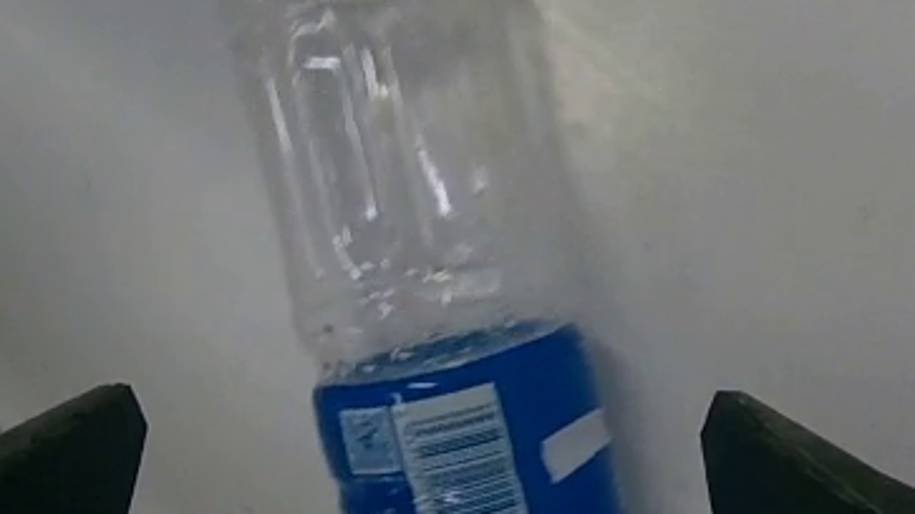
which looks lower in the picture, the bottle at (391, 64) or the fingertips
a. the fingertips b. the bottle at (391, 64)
a. the fingertips
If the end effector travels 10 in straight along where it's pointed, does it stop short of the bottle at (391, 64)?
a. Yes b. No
b. No
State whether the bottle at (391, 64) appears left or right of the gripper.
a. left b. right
a. left
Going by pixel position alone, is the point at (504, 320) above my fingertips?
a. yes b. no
a. yes
